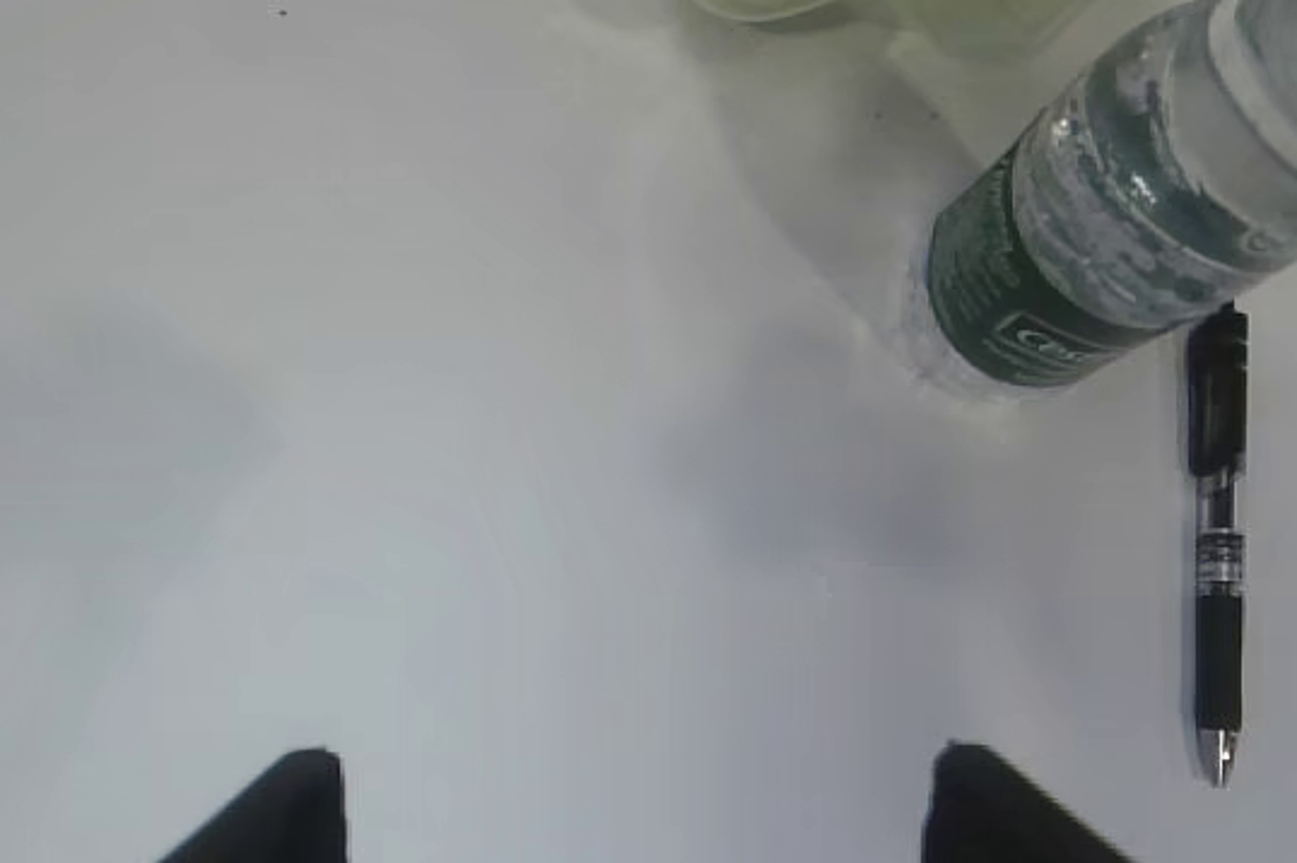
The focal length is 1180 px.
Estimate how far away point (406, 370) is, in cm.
33.3
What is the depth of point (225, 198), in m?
0.335
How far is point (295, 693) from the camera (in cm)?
31.8
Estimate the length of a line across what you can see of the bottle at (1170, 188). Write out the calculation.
Actual span ~ 5.6 cm
Edge pixels: (1095, 65), (1235, 293)
Apparent span = sqrt((1235 - 1095)**2 + (293 - 65)**2) = 268 px
